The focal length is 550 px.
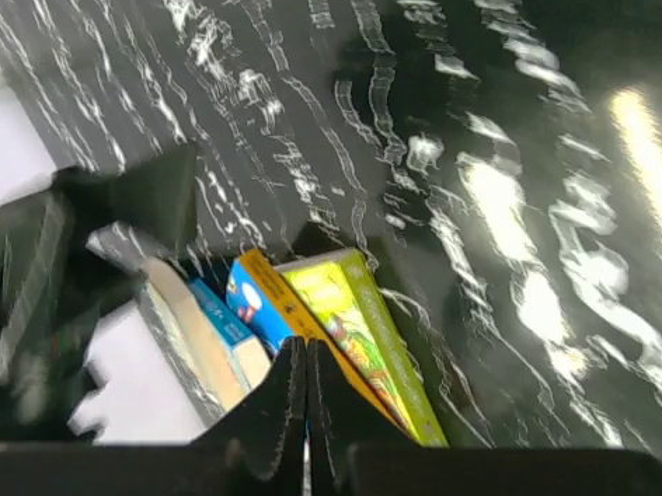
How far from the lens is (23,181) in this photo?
83.6 cm

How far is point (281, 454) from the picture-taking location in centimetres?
7.2

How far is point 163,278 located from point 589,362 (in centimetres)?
44.7

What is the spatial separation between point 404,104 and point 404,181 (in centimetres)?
4.5

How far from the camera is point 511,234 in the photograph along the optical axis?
0.935 feet

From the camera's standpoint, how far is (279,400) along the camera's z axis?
0.321 ft

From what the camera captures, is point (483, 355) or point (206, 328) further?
point (206, 328)

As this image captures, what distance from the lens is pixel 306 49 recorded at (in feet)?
1.09

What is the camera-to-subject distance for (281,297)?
402 millimetres

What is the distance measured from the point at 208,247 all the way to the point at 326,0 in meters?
0.30

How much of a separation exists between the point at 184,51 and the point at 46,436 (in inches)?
11.59

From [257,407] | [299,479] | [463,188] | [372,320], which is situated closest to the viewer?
[299,479]

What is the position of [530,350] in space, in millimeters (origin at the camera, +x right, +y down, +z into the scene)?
(112, 58, 308)

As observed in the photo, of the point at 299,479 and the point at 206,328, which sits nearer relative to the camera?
the point at 299,479

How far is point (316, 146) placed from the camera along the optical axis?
364mm

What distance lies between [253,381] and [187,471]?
1.343ft

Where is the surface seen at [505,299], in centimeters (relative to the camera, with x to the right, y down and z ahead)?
(9.6, 2.9, 30.6)

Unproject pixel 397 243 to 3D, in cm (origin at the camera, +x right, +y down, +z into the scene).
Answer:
(4.2, -0.3, 34.8)

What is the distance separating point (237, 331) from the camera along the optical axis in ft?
1.44

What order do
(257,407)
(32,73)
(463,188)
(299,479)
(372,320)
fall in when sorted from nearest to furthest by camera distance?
(299,479), (257,407), (463,188), (372,320), (32,73)

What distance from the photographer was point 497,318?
0.32 meters
